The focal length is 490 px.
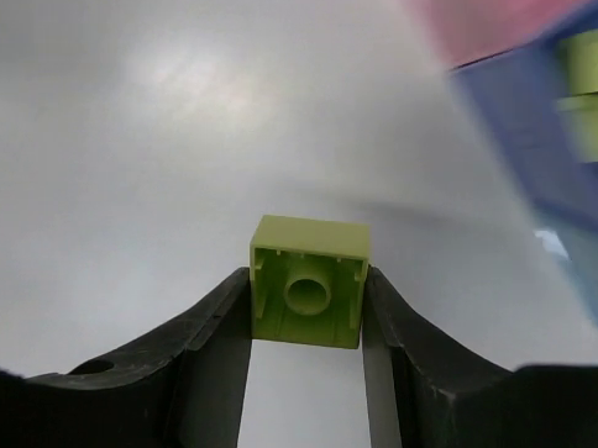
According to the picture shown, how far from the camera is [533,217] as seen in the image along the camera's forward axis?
0.224m

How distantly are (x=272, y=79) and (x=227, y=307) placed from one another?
134 millimetres

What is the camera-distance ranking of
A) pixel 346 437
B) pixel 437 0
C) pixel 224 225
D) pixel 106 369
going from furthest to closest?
pixel 346 437 → pixel 224 225 → pixel 437 0 → pixel 106 369

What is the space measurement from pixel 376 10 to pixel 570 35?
0.085 metres

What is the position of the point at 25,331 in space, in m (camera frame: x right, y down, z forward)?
(-0.134, 0.053, 0.244)

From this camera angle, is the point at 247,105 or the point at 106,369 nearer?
the point at 106,369

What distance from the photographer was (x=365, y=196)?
22.5 cm

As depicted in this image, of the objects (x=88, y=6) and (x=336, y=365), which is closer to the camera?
(x=88, y=6)

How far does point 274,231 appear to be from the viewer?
135mm

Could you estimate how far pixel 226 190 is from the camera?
0.742 ft

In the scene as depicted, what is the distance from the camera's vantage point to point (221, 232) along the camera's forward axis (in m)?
0.231

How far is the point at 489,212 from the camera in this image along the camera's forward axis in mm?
225

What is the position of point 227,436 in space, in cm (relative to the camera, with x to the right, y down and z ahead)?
(-1.6, 4.7, 10.8)

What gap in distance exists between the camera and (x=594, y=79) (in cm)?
17.9

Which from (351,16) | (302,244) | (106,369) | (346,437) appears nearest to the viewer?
(106,369)

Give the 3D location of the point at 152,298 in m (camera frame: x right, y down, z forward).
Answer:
(-0.070, 0.036, 0.238)

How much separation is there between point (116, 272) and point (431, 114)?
0.542 ft

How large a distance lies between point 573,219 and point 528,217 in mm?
49

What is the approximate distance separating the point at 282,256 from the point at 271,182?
0.096 meters

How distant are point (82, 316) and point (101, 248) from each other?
3.7cm

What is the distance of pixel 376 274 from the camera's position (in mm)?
136

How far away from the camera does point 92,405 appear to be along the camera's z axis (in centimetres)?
4.8

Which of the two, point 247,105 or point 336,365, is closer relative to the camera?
point 247,105
